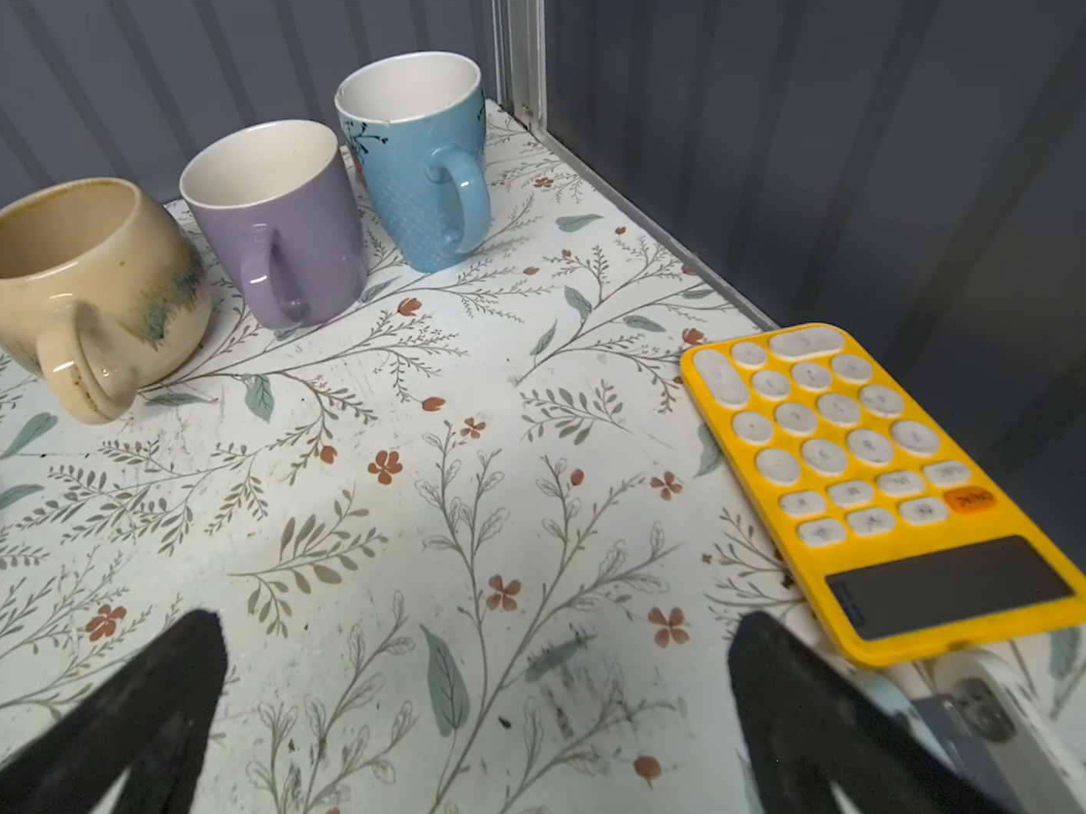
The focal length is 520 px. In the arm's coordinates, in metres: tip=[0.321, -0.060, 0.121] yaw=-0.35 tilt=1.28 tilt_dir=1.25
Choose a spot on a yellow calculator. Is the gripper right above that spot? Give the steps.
Yellow calculator: at (924, 567)
Going straight down, the gripper lands at: (508, 764)
Error right in the picture ≈ 0.149 m
Error up in the picture ≈ 0.045 m
Picture right, in the arm's axes = (cos(yaw), sin(yaw)) = (cos(-0.35), sin(-0.35)) = (0.939, -0.343)
Picture up, in the arm's axes = (-sin(yaw), cos(yaw)) = (0.343, 0.939)
Move = error right * picture right + error up * picture up = 0.149 * (0.939, -0.343) + 0.045 * (0.343, 0.939) = (0.155, -0.009) m
New position = tip + move = (0.321, -0.060) + (0.155, -0.009) = (0.476, -0.069) m
Distance to move = sqrt(0.155^2 + (-0.009)^2) = 0.155 m
Lined up (within 0.02 m)? 0.155 >= 0.02, so no
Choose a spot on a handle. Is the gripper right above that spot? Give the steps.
Handle: at (95, 403)
Going straight down, the gripper lands at: (508, 764)
Error right in the picture ≈ -0.171 m
Error up in the picture ≈ 0.116 m
Picture right, in the arm's axes = (cos(yaw), sin(yaw)) = (cos(-0.35), sin(-0.35)) = (0.939, -0.343)
Picture up, in the arm's axes = (-sin(yaw), cos(yaw)) = (0.343, 0.939)
Move = error right * picture right + error up * picture up = -0.171 * (0.939, -0.343) + 0.116 * (0.343, 0.939) = (-0.121, 0.168) m
New position = tip + move = (0.321, -0.060) + (-0.121, 0.168) = (0.200, 0.108) m
Distance to move = sqrt((-0.121)^2 + 0.168^2) = 0.207 m
Lined up (within 0.02 m)? 0.207 >= 0.02, so no
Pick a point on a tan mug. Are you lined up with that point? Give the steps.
Tan mug: at (80, 267)
Going straight down, the gripper lands at: (508, 764)
Error right in the picture ≈ -0.180 m
Error up in the picture ≈ 0.161 m
Picture right, in the arm's axes = (cos(yaw), sin(yaw)) = (cos(-0.35), sin(-0.35)) = (0.939, -0.343)
Picture up, in the arm's axes = (-sin(yaw), cos(yaw)) = (0.343, 0.939)
Move = error right * picture right + error up * picture up = -0.180 * (0.939, -0.343) + 0.161 * (0.343, 0.939) = (-0.114, 0.213) m
New position = tip + move = (0.321, -0.060) + (-0.114, 0.213) = (0.207, 0.153) m
Distance to move = sqrt((-0.114)^2 + 0.213^2) = 0.242 m
Lined up (within 0.02 m)? 0.242 >= 0.02, so no
